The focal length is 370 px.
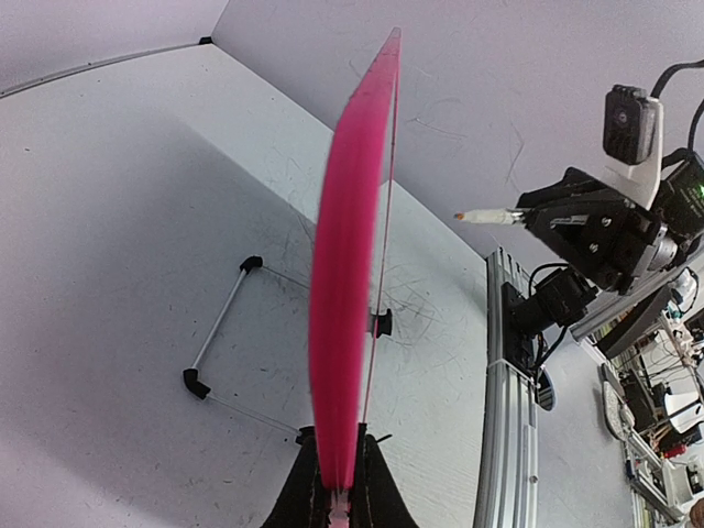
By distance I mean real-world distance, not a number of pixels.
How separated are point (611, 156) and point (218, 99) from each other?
517 millimetres

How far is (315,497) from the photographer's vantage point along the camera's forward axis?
65 millimetres

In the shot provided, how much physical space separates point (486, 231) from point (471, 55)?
348 mm

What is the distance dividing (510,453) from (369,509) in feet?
1.451

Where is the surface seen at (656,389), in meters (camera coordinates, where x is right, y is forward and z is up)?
(2.532, 2.156, -1.071)

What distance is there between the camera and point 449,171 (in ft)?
2.234

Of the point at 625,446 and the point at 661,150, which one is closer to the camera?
the point at 661,150

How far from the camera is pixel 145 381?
0.784 ft

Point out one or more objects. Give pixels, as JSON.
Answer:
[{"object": "wire stand", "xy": [220, 320]}, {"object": "white marker", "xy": [491, 216]}]

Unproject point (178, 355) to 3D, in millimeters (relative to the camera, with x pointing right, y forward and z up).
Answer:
(-128, 268, -77)

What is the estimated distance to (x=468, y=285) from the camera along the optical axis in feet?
2.007

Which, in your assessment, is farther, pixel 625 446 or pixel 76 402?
pixel 625 446

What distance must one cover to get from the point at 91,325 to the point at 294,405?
0.178m

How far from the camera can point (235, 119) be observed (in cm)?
51.2

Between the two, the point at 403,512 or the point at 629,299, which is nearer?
the point at 403,512

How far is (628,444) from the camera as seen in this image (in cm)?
62.3

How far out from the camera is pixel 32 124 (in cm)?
29.0

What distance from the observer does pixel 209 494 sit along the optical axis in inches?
8.47
